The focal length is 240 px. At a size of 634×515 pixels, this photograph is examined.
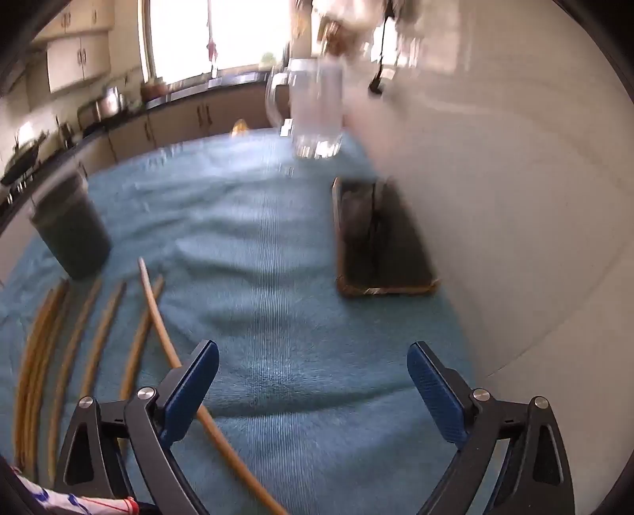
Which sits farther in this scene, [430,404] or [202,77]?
[202,77]

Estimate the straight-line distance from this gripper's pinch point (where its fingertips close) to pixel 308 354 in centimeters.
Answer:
1.9

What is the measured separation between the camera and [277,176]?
0.950 feet

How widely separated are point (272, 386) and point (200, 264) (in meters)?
0.120

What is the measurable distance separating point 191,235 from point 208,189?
9.2 centimetres

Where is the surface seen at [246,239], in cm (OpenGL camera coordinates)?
(-6.0, 3.1, -21.2)

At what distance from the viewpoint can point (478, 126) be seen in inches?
8.27

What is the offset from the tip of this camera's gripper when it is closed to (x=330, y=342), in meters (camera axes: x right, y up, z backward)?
(0.010, -0.006, -0.019)

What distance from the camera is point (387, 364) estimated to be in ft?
0.450

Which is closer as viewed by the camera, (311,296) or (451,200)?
(311,296)

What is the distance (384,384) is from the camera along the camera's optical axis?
12.8 cm

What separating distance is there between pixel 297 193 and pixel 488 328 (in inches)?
11.51

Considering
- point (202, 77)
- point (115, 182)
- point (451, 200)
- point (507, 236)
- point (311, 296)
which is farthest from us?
point (202, 77)

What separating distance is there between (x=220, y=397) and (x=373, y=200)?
0.219m

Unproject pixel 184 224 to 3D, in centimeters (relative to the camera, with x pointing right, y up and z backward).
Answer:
(-13.7, 5.2, -22.9)

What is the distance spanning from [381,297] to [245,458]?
138mm

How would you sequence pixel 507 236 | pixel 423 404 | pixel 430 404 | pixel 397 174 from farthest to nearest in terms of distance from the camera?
pixel 397 174
pixel 507 236
pixel 423 404
pixel 430 404

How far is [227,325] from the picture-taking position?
0.156 meters

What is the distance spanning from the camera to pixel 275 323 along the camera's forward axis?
0.518ft

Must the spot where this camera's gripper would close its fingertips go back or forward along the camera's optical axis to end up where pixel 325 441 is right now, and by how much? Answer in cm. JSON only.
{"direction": "back", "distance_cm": 2.3}

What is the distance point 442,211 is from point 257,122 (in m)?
1.227

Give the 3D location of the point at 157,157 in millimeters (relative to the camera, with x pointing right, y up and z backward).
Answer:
(-324, 242, -388)

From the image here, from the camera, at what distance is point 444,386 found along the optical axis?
0.237 ft

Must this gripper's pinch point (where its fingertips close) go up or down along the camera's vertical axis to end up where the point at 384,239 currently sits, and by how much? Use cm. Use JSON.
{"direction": "up", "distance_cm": 6.5}

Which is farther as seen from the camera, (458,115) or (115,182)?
(115,182)

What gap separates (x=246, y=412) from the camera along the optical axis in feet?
0.387

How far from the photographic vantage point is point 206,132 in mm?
1151
